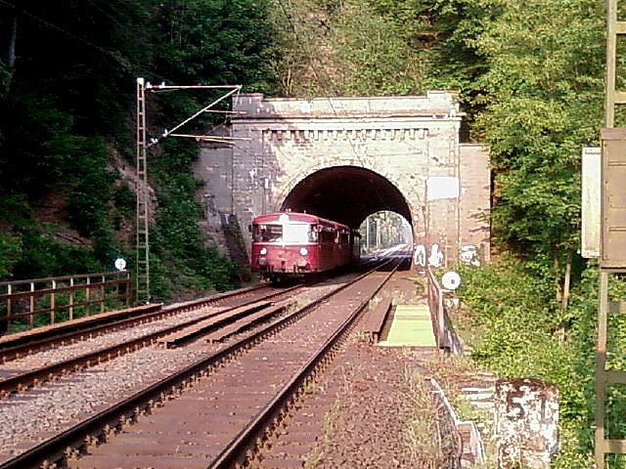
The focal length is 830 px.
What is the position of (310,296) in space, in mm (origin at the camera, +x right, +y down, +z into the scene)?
(-75, 1893, 25391)

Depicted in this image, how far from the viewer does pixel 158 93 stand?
112ft

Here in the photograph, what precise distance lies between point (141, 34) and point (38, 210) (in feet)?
37.4

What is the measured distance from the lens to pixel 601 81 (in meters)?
18.8

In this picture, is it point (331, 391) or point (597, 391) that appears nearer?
point (597, 391)

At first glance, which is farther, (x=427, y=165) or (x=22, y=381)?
(x=427, y=165)

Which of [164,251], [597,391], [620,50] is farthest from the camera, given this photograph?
[164,251]

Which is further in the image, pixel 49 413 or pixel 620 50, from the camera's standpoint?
pixel 620 50

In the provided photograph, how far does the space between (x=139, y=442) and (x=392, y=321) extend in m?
11.4

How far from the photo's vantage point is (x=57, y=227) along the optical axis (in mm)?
22172

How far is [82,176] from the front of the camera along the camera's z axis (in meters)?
23.6

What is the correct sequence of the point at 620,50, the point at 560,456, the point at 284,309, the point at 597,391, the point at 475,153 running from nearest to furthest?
the point at 597,391, the point at 560,456, the point at 620,50, the point at 284,309, the point at 475,153

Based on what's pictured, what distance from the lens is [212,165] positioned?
1342 inches

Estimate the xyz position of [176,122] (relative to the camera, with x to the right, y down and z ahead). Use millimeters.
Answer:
(-5595, -4592, 34156)

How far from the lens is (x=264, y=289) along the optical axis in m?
29.3

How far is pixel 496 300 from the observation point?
23453 mm

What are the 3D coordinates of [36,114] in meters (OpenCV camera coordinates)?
(-7.11, -3.08, 21.44)

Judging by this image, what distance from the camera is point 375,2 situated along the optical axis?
42.4 meters

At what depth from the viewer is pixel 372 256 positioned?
76125 mm

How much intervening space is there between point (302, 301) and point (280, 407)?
14.5 meters

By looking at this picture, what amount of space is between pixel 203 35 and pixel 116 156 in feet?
27.1

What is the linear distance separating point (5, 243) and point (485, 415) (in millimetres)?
12022

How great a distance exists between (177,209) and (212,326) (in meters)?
15.0
